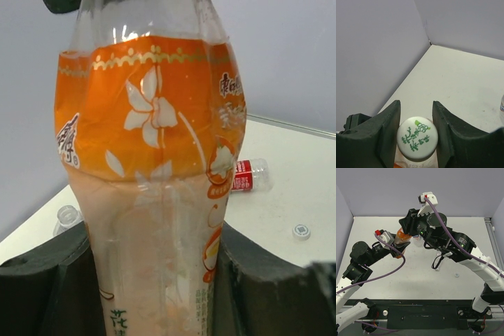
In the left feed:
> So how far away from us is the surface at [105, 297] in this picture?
It's 89 mm away.
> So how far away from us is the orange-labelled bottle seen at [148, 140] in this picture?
It's 66 mm away.
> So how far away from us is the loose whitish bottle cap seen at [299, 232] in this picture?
It's 558 mm away.
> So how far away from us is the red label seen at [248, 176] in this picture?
It's 620 mm away.
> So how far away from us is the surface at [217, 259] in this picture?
It's 87 mm away.
